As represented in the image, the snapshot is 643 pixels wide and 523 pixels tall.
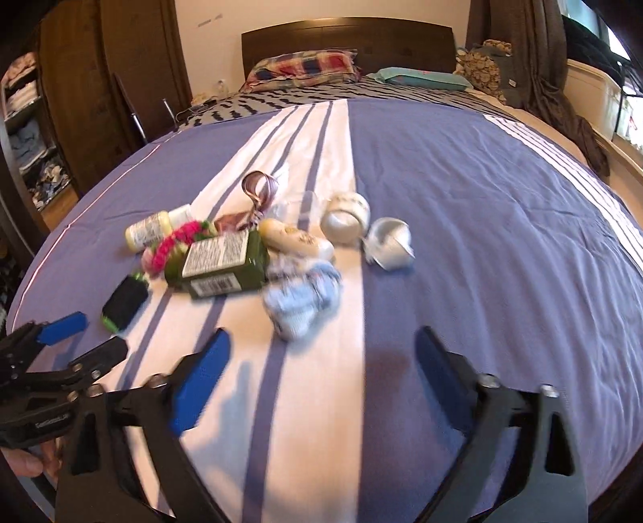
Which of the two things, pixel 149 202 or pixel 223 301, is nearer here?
pixel 223 301

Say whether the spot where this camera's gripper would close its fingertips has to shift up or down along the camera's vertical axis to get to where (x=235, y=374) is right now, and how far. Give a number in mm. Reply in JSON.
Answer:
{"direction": "down", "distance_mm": 25}

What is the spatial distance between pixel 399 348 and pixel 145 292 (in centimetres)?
19.5

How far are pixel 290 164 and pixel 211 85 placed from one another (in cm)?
189.1

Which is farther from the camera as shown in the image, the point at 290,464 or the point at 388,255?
the point at 388,255

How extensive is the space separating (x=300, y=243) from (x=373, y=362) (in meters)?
0.093

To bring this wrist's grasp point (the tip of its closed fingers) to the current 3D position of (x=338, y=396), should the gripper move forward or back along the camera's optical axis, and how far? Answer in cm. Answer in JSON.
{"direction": "back", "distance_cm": 2.1}

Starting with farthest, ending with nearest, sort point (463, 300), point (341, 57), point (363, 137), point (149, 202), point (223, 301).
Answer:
point (341, 57)
point (363, 137)
point (149, 202)
point (223, 301)
point (463, 300)

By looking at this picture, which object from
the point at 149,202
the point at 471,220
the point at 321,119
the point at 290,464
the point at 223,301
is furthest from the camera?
the point at 321,119

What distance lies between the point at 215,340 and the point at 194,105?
209.8 centimetres

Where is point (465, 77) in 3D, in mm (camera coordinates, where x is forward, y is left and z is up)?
(1060, -951, 1225)

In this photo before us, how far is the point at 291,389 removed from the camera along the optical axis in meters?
0.114

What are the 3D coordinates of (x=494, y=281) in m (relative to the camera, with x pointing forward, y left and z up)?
(0.142, -0.121, -0.011)

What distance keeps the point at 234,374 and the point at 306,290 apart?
0.063 metres

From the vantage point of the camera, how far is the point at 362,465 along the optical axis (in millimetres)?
83

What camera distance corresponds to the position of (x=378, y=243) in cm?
16.0

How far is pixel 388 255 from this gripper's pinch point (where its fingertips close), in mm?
65

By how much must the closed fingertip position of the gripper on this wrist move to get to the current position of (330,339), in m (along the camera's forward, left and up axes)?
(0.003, -0.004, -0.004)

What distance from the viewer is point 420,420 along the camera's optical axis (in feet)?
0.307

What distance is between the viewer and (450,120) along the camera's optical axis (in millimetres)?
464

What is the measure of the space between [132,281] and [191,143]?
0.522m

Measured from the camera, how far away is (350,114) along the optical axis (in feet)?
1.608

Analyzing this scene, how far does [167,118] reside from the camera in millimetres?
1270

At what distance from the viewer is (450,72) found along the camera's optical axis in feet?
3.715

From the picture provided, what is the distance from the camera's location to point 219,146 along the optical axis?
443 mm

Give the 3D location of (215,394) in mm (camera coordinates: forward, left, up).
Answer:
(115, 58, -72)

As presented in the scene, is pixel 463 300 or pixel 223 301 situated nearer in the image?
pixel 463 300
